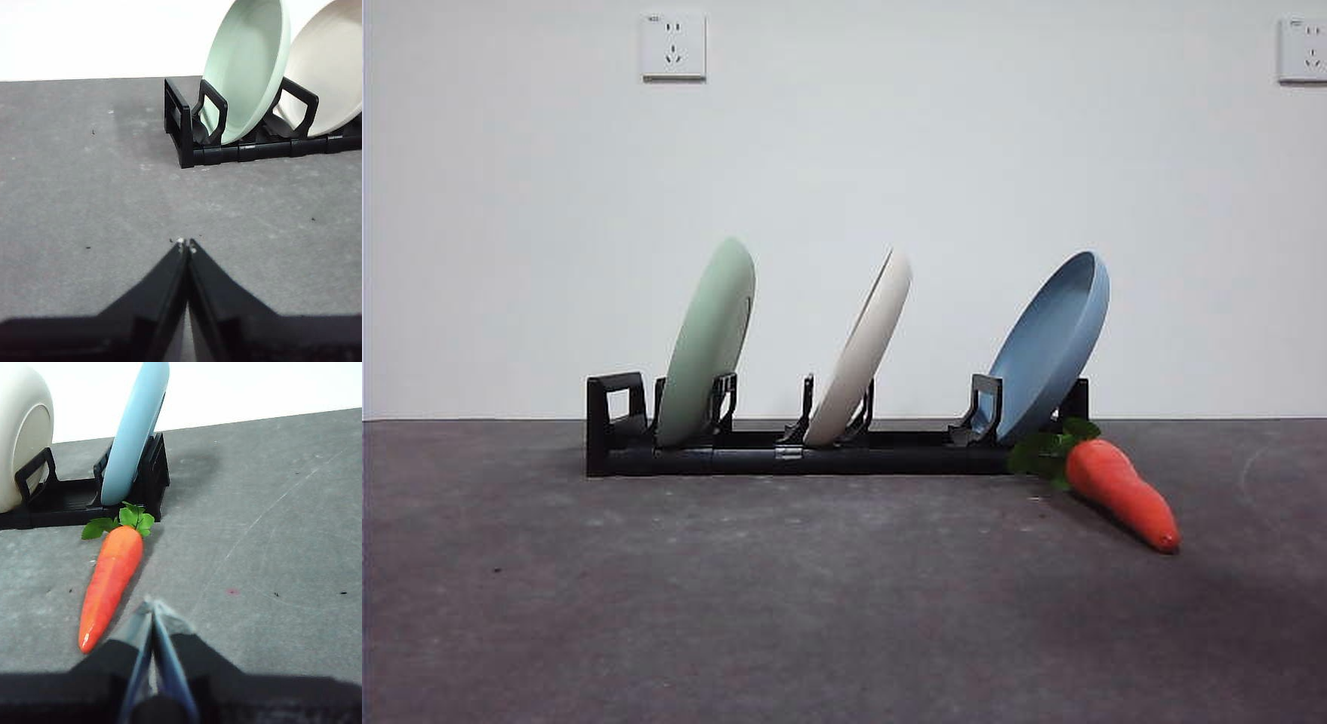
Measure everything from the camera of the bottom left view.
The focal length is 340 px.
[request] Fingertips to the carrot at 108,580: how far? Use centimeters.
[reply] 18 cm away.
